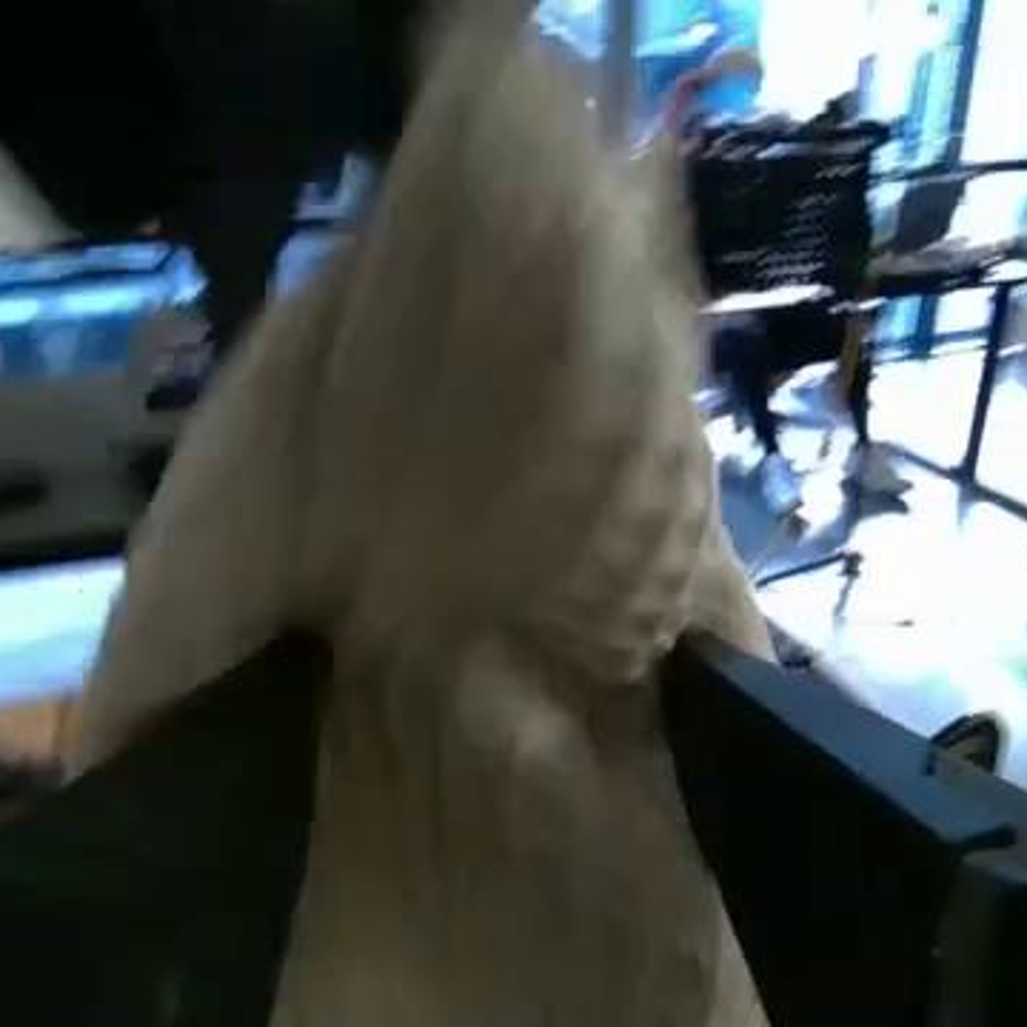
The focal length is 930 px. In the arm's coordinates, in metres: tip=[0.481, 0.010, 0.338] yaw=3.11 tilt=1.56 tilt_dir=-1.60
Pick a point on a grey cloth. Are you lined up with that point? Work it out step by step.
Grey cloth: pixel (460, 543)
Spot straight below the gripper: (511, 673)
Offset right in the image: about -0.006 m
Offset up in the image: about -0.007 m, ignoring height (the point only appears above the landing spot because of the viewpoint)
Image right, in the arm's axes = (cos(yaw), sin(yaw)) = (cos(3.11), sin(3.11)) = (-1.000, 0.032)
Image up, in the arm's axes = (-sin(yaw), cos(yaw)) = (-0.032, -1.000)
Move = offset right * image right + offset up * image up = -0.006 * (-1.000, 0.032) + (-0.007) * (-0.032, -1.000) = (0.006, 0.007) m
New position = tip + move = (0.481, 0.010) + (0.006, 0.007) = (0.487, 0.017) m
Length of the move = sqrt(0.006^2 + 0.007^2) = 0.009 m
Lined up (within 0.02 m)? 0.009 < 0.02, so yes
